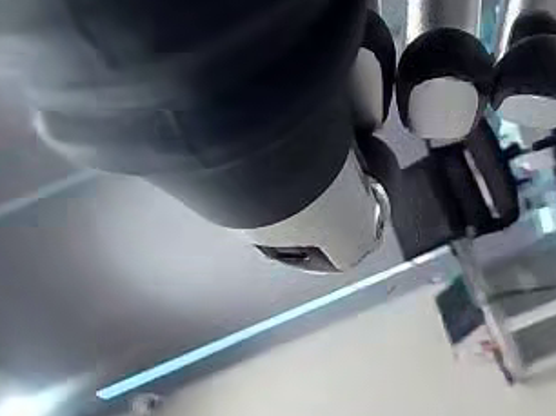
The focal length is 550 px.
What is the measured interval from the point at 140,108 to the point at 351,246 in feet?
0.191

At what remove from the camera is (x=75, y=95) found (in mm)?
54

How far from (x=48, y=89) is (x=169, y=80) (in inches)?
0.44

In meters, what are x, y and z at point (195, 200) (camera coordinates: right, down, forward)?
(-0.010, -0.001, 0.074)

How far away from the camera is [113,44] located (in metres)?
0.050

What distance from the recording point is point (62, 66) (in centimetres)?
5.2

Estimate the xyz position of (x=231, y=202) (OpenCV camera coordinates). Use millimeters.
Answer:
(-6, -1, 73)

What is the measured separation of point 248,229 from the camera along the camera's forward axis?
80 mm

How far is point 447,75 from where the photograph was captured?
0.376ft

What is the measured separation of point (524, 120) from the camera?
4.74 inches

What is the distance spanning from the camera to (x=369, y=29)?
0.103 m

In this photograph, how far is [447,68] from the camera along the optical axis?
0.377 ft

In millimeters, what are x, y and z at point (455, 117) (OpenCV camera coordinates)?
(40, -21, 120)

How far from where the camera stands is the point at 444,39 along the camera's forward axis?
0.118 m

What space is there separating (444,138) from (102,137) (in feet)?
0.291
